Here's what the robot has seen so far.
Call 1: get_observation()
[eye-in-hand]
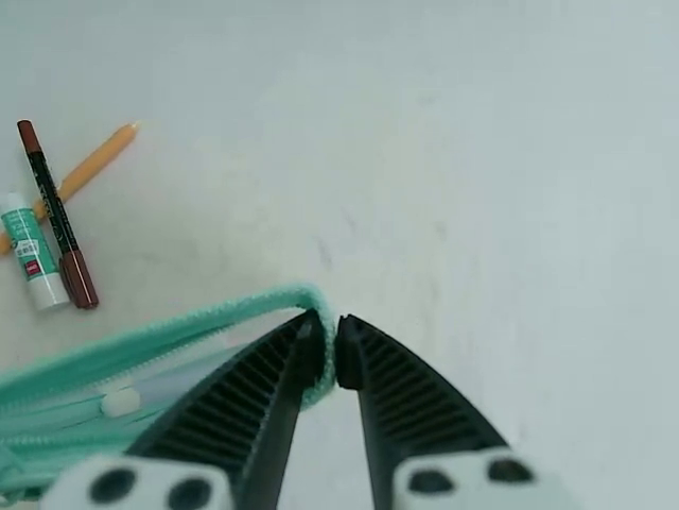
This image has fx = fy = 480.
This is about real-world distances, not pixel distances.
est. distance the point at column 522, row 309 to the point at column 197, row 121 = 26.9 cm.
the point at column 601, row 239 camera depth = 34.0 cm.
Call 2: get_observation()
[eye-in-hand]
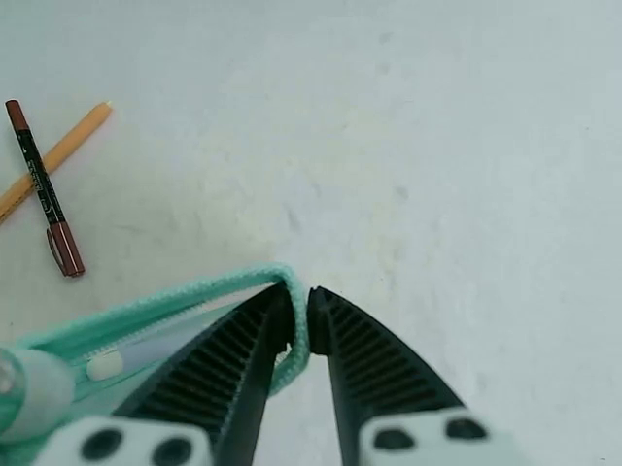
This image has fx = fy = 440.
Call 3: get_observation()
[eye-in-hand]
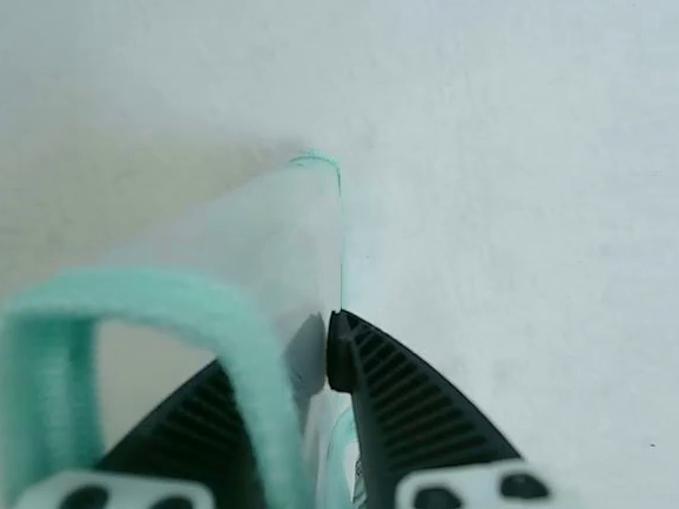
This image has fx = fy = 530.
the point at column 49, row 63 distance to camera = 28.2 cm.
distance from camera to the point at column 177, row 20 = 27.8 cm.
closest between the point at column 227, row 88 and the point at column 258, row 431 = The point at column 258, row 431.
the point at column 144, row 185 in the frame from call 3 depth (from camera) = 28.3 cm.
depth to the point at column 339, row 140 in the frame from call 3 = 27.9 cm.
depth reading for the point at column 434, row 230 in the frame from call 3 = 28.1 cm.
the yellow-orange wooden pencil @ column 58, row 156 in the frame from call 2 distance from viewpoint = 32.7 cm.
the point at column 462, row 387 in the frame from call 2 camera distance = 31.0 cm.
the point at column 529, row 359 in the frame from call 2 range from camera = 31.3 cm.
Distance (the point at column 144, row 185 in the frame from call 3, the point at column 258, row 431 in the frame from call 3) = 21.4 cm.
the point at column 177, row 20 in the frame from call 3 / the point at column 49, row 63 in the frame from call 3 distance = 7.1 cm.
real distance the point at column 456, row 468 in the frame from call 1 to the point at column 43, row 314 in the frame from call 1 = 33.6 cm.
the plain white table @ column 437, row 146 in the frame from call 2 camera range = 33.1 cm.
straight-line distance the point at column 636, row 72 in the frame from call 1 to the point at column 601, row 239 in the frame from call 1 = 13.4 cm.
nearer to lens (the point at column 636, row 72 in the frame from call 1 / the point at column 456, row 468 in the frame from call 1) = The point at column 456, row 468 in the frame from call 1.
